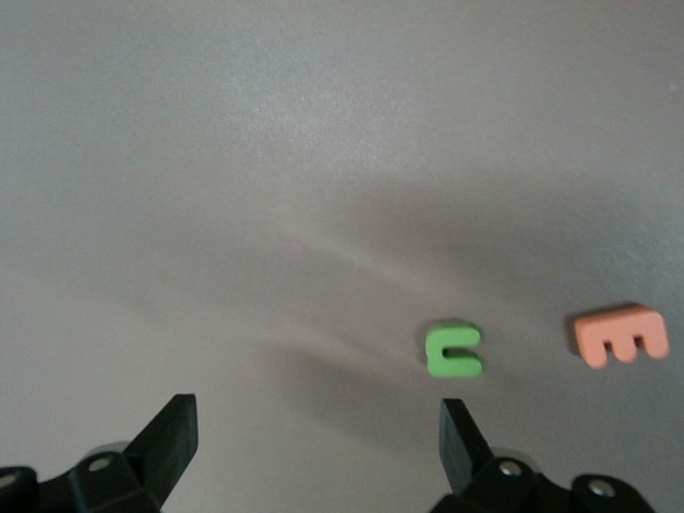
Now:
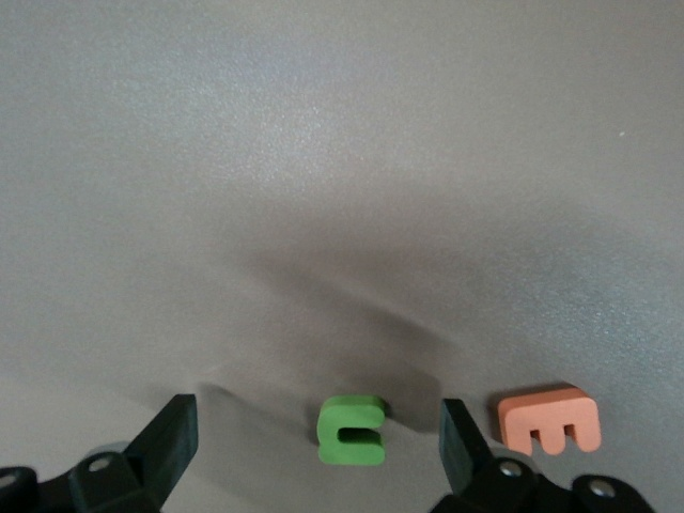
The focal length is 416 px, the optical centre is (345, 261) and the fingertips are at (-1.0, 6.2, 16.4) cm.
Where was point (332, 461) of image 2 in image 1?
[440, 374]
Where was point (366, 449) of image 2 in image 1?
[466, 364]
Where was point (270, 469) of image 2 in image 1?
[389, 384]
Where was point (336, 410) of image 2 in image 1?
[439, 334]
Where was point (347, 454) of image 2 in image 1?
[451, 368]
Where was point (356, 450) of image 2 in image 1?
[458, 365]
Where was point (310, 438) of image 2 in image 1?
[419, 358]
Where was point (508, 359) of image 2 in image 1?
[580, 285]
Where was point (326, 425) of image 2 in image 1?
[432, 345]
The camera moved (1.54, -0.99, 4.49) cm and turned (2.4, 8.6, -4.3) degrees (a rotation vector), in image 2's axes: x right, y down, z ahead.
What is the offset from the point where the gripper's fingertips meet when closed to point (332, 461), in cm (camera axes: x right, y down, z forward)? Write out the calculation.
Same point in image 1: (440, 374)
Lens distortion: small
Corrected for the turn = (440, 374) rotated by (-2.4, -8.6, 4.3) degrees = (368, 395)
Disparity in y = 395 − 461 = -66 px
Pixels from centre = 395 − 261 = 134 px
Depth = (focal length × move down − pixels from centre × move ahead) / disparity = (416 × (-0.99) − 134 × 4.49) / (-66) = (-411.84 − 601.66) / (-66) = -1013.5 / (-66) = 15.4 cm
Right of the camera = (x − centre x) × depth / focal length = (332 − 345) × 15.4 / 416 = -0.5 cm
Down from the camera = (y − centre y) × depth / focal length = (461 − 261) × 15.4 / 416 = 7.4 cm
From the fingertips = (right, down, depth) − fingertips = (-0.5, 7.4, 15.4) − (-1.0, 6.2, 16.4) = (0.5, 1.2, -1.0) cm
Between the fingers? maybe
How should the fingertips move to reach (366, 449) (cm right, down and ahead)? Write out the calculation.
Same point in image 1: (466, 364)
Lens distortion: small
Corrected for the turn = (466, 364) rotated by (-2.4, -8.6, 4.3) degrees = (393, 386)
Disparity in y = 386 − 449 = -63 px
Pixels from centre = 386 − 261 = 125 px
Depth = (focal length × move down − pixels from centre × move ahead) / disparity = (416 × (-0.99) − 125 × 4.49) / (-63) = (-411.84 − 561.25) / (-63) = -973.09 / (-63) = 15.4 cm
Right of the camera = (x − centre x) × depth / focal length = (366 − 345) × 15.4 / 416 = 0.8 cm
Down from the camera = (y − centre y) × depth / focal length = (449 − 261) × 15.4 / 416 = 7.0 cm
From the fingertips = (right, down, depth) − fingertips = (0.8, 7.0, 15.4) − (-1.0, 6.2, 16.4) = (1.8, 0.8, -1.0) cm
Between the fingers? yes
